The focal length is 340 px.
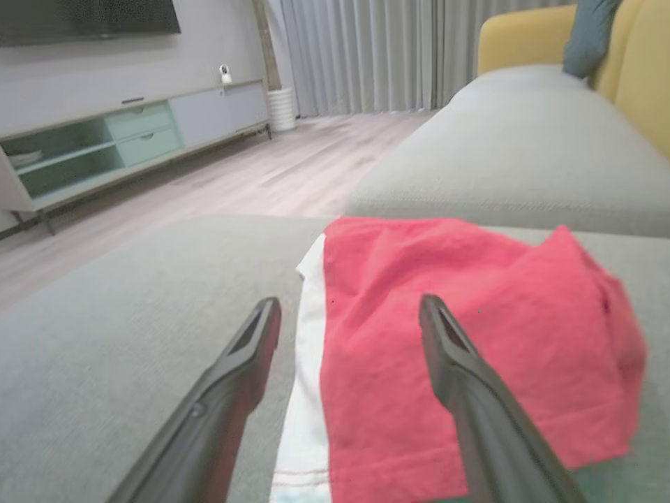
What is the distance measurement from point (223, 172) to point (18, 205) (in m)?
1.11

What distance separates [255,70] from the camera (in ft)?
10.89

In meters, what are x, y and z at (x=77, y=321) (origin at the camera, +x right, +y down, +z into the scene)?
(-0.249, 0.068, 0.331)

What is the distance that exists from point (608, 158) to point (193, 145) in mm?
2460

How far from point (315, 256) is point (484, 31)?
2.86 m

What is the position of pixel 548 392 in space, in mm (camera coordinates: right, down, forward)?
(86, 57, 131)

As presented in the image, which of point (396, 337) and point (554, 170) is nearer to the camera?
point (396, 337)

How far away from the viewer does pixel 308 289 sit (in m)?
0.22

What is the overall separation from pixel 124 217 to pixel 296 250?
6.020 feet

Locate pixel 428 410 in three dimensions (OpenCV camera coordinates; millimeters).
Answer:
(41, 69, 143)

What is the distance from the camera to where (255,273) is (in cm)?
34.4

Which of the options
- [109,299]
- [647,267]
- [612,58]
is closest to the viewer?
[647,267]

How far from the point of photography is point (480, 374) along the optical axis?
75 millimetres

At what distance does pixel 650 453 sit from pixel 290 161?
240.6 centimetres

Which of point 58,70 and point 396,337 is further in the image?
point 58,70

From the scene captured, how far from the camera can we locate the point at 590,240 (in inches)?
12.49

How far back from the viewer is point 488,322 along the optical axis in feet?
0.49

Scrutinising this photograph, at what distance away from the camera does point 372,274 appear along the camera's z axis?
0.20 metres

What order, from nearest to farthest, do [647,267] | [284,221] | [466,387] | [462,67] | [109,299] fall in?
[466,387] → [647,267] → [109,299] → [284,221] → [462,67]

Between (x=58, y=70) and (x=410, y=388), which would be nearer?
(x=410, y=388)

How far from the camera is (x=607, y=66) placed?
1.29 metres

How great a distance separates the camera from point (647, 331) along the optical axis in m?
0.20

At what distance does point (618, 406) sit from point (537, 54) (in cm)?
279.5
